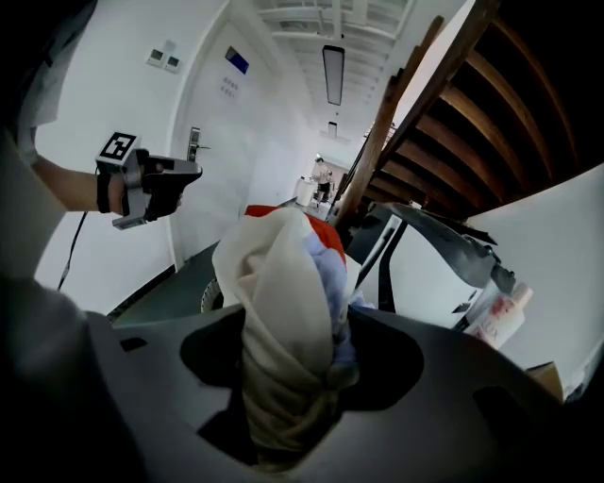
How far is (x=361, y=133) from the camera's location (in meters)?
3.01

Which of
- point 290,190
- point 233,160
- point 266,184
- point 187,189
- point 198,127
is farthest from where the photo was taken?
point 290,190

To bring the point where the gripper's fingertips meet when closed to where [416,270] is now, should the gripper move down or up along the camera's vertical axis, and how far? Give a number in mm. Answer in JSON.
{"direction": "down", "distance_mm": 56}

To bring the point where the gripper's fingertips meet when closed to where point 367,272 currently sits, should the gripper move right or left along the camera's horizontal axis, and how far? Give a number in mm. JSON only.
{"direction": "right", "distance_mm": 311}

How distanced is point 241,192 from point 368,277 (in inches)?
63.10

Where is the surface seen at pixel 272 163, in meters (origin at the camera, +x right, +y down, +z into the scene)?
(-0.484, -1.170, 2.031)

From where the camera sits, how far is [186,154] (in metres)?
0.71

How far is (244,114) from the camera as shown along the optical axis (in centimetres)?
101.6

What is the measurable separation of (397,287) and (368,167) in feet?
3.85

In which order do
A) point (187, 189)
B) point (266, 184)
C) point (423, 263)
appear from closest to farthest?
point (423, 263), point (187, 189), point (266, 184)

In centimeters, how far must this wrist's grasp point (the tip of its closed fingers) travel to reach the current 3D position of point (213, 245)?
162.9

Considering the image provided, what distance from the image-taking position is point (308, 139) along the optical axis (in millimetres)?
3139

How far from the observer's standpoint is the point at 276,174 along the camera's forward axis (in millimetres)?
2315

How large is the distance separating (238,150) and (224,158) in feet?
0.67

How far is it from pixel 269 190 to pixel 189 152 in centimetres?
165.8

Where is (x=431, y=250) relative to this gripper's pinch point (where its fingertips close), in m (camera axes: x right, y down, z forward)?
(0.424, -0.015, 0.261)

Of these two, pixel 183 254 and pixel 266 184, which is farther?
pixel 266 184

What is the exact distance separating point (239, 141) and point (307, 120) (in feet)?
7.24

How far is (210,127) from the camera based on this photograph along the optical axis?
786 millimetres

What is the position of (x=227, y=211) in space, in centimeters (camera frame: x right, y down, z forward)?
(-85.3, -30.6, 148.0)

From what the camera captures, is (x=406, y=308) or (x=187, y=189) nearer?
(x=406, y=308)

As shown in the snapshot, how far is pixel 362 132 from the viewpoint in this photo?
2.93 metres

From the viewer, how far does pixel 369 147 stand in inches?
45.22

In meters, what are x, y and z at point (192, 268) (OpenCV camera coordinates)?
(-1.004, 0.267, 1.075)

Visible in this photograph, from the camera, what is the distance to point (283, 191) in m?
3.10

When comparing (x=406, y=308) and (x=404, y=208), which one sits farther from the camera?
(x=404, y=208)

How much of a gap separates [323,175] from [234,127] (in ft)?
10.62
